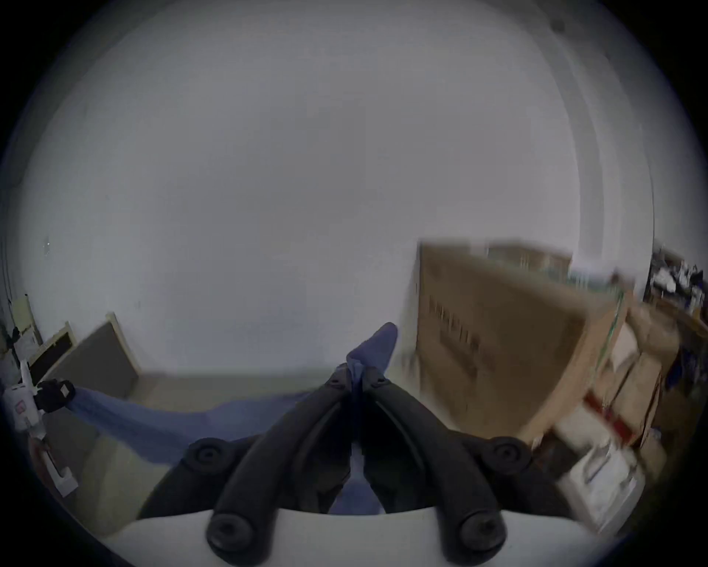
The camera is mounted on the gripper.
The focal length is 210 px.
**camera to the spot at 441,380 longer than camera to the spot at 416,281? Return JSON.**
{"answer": false}

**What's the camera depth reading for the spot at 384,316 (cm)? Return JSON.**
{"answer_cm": 79.4}

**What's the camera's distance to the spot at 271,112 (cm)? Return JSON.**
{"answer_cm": 48.6}

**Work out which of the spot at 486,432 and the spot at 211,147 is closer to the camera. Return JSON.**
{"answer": "spot at 486,432"}

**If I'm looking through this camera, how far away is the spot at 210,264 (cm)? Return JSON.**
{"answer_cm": 61.9}

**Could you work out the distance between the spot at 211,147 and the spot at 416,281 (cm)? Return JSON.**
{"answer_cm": 87.5}

